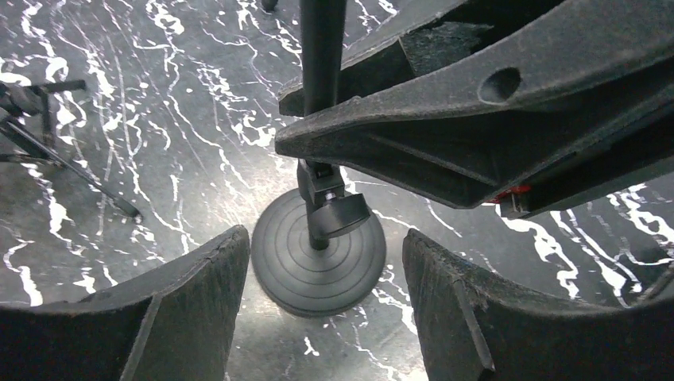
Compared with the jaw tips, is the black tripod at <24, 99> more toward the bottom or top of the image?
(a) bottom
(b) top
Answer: b
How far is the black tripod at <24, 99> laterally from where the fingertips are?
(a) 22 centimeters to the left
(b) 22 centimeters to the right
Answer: a
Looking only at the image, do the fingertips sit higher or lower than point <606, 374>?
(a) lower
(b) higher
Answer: b
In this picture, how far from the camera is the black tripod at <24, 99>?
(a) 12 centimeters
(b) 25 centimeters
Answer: b
